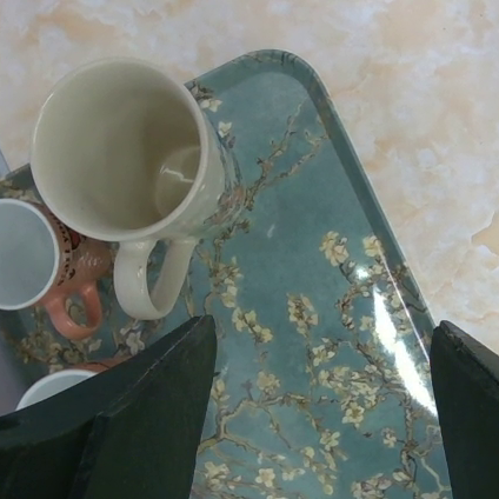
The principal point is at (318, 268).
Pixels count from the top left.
If the camera's axes are x right, y down, z forward, what are the coordinates of the mug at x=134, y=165 relative to the camera, in inches?
Answer:
-4.9, -2.8, 13.7
